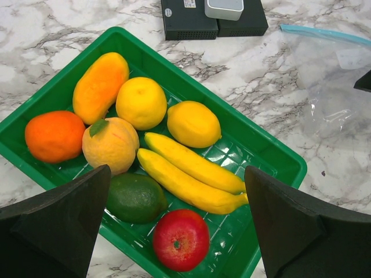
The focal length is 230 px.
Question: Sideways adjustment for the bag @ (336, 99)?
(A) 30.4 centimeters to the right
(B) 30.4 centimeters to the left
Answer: A

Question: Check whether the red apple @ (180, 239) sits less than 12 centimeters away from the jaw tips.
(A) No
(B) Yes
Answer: A

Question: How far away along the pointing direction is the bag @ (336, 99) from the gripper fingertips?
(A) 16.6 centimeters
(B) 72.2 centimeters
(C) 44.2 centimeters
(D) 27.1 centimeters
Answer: D

